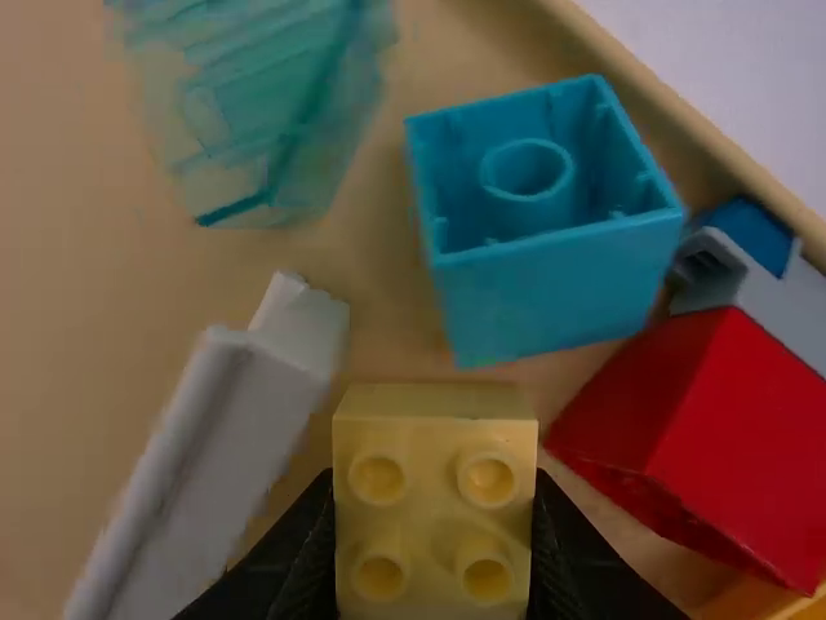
1. narrower than 0.57 in, the blue block at (x=555, y=286)? Write 1 for yes and 0 for no.
0
2. distance camera the blue block at (x=555, y=286)
(in inches) No need to be exact.
3
3. The blue block at (x=555, y=286) and the red block at (x=684, y=441): distance, in inches? No need to be exact.
1
